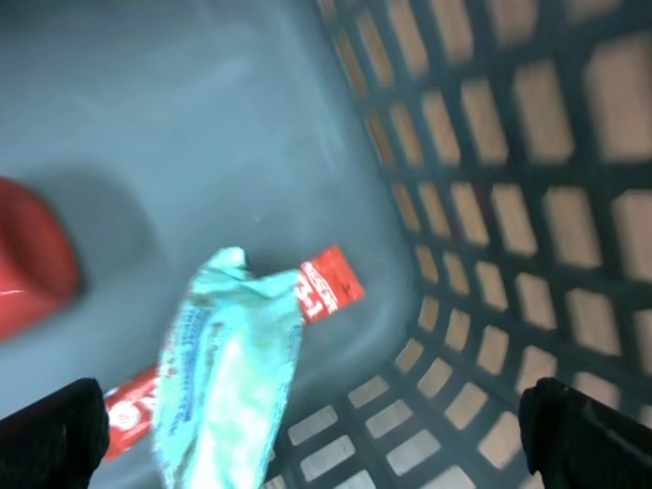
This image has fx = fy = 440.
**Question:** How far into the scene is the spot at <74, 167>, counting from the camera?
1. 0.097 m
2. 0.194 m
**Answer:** 2. 0.194 m

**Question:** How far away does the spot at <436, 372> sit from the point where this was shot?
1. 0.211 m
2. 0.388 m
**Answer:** 1. 0.211 m

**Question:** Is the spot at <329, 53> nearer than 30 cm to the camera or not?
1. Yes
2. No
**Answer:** 1. Yes

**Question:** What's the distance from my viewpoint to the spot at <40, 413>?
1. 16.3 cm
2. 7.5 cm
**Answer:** 2. 7.5 cm

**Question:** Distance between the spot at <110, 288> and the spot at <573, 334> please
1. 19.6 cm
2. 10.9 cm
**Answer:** 1. 19.6 cm

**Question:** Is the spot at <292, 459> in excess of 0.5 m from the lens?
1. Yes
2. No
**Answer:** 2. No

